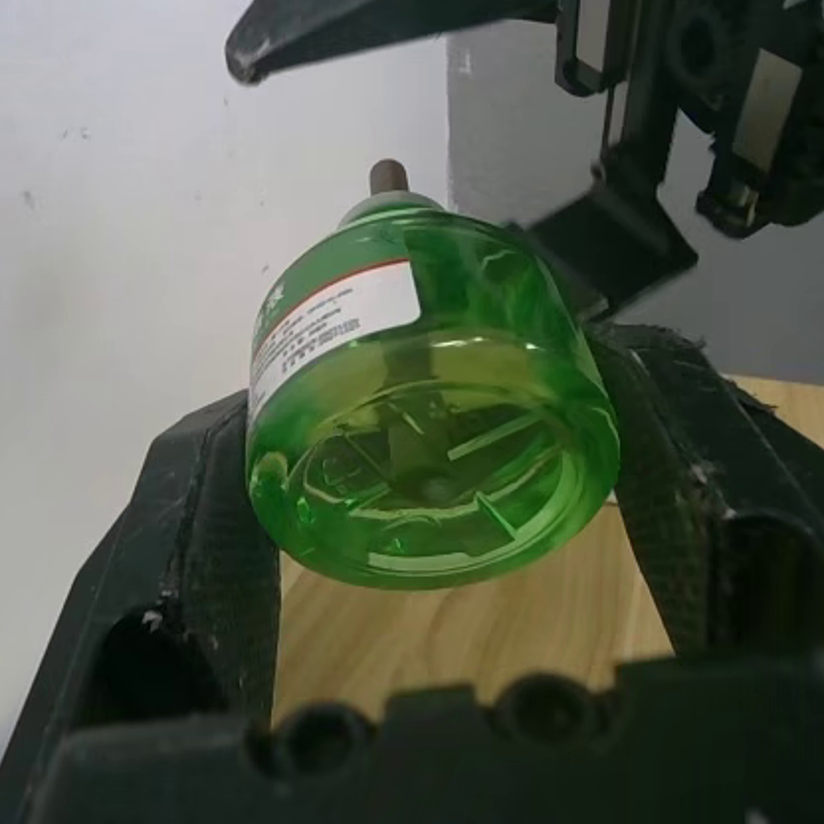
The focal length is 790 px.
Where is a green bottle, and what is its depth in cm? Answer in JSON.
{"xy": [432, 442], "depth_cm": 8.4}
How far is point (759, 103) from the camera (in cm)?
11.5
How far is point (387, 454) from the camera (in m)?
0.084
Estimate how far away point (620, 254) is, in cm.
14.8
